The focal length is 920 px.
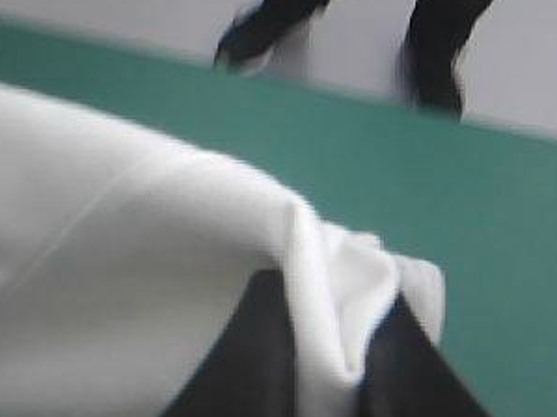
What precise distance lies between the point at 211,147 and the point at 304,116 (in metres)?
0.093

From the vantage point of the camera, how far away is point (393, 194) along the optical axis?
0.766 m

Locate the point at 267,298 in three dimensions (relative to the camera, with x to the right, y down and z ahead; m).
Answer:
(-0.001, 0.010, 0.110)

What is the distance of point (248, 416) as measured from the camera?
0.086 m

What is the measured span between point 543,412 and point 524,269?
0.392ft

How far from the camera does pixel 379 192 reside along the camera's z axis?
0.765 m

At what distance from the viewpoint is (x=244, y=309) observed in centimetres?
10.7

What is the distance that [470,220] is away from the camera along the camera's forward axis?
76.4cm

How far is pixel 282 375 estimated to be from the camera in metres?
0.094

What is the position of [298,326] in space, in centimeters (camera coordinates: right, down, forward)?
(0.2, 1.3, 10.4)

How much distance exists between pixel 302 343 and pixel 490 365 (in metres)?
0.610

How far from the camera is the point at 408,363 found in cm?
9.5

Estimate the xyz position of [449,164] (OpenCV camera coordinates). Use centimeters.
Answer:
(14.9, -3.8, 79.7)

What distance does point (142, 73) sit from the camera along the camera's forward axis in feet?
2.634

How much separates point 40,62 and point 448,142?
363 millimetres

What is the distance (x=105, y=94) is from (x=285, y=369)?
710mm

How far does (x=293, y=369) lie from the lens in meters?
0.098
